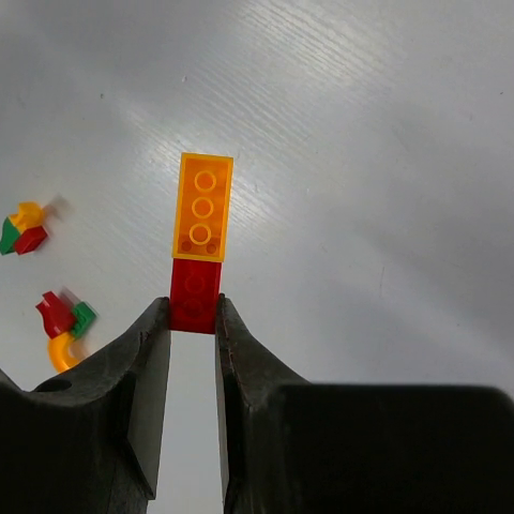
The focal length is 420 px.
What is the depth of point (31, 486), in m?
0.03
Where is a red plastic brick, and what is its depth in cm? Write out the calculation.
Pixel: (195, 283)
Endpoints: (170, 294), (218, 298)
Apparent size = √((218 - 170)² + (298 - 294)²) = 48 px
True size ≈ 1.6 cm
Depth = focal length × true size / apparent size = 420 × 1.6 / 48 = 14.0 cm
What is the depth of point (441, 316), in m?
0.23
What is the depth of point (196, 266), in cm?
13.3
